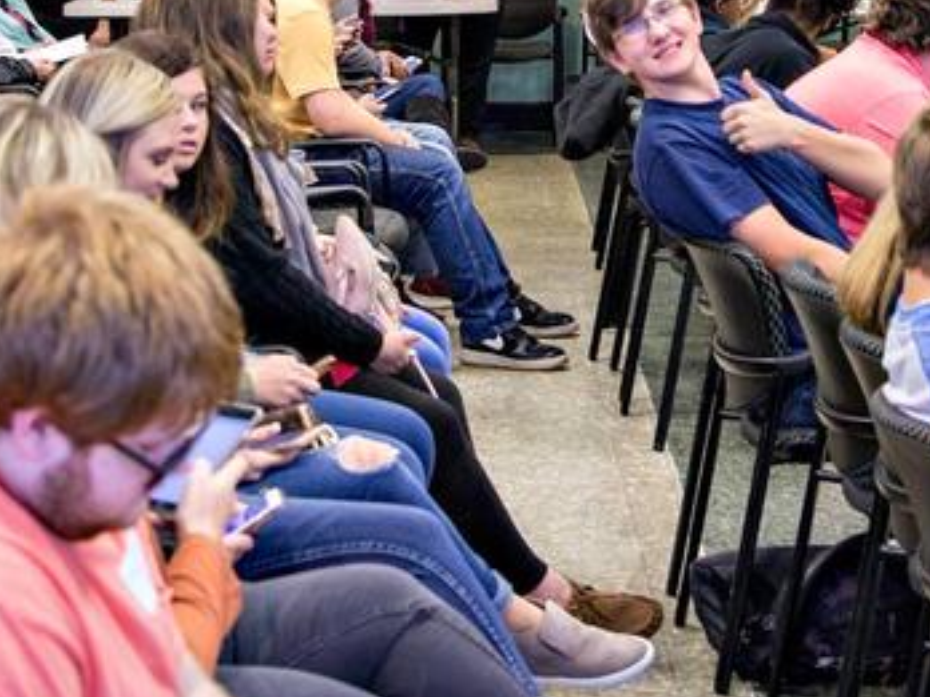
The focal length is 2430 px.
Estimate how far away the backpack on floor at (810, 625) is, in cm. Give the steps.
Edge pixels: (693, 605), (913, 605)
Real size ~ 37.8 cm
Size in pixels = 913 - 693 = 220 px
Distance = focal length * real size / size in pixels = 2430 * 37.8 / 220 = 417.5 cm
